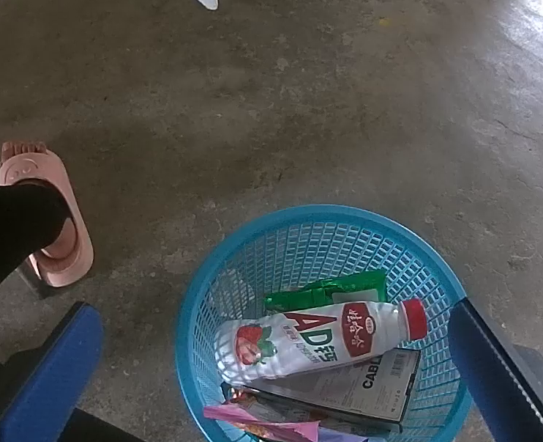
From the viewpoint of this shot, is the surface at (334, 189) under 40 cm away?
No
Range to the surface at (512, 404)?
7.7 cm
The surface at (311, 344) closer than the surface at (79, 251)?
Yes
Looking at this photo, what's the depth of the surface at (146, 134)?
69.3 cm
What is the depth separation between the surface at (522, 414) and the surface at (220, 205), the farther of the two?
56.7 cm
